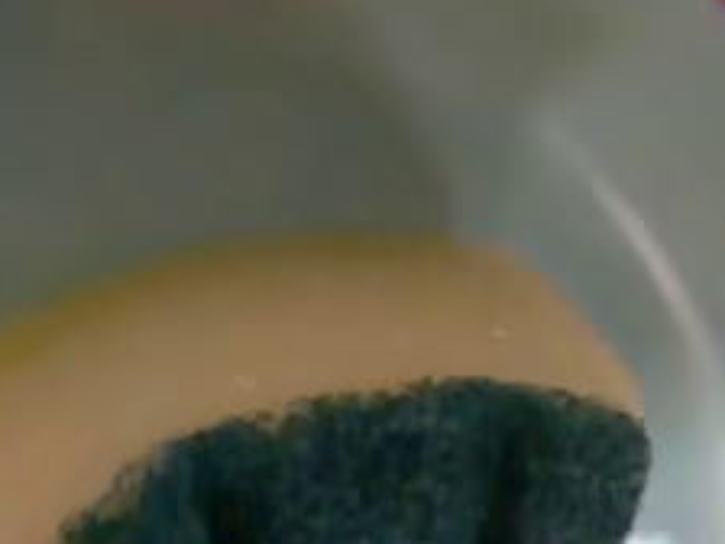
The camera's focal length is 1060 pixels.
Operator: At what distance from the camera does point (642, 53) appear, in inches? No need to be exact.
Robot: 4 in.
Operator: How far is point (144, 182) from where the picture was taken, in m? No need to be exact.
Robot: 0.09 m.
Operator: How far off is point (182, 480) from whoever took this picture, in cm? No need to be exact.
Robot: 7 cm.
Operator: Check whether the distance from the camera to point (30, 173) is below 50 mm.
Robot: Nope.
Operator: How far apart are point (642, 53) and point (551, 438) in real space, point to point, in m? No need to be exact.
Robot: 0.05 m.
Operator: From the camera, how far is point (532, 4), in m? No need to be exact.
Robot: 0.10 m.
